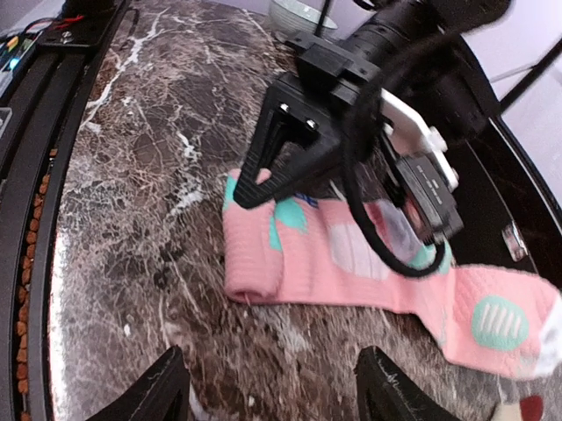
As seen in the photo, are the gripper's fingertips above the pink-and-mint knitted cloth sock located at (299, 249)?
No.

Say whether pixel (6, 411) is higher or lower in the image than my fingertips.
Pixel (6, 411) is lower in the image.

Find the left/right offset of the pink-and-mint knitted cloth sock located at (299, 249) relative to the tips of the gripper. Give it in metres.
Seen from the wrist camera, the pink-and-mint knitted cloth sock located at (299, 249) is offset from the fingertips by 0.016 metres right.

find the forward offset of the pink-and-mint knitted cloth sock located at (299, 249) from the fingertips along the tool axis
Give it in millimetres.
The gripper's remaining advance to be level with the pink-and-mint knitted cloth sock located at (299, 249) is 92 millimetres.

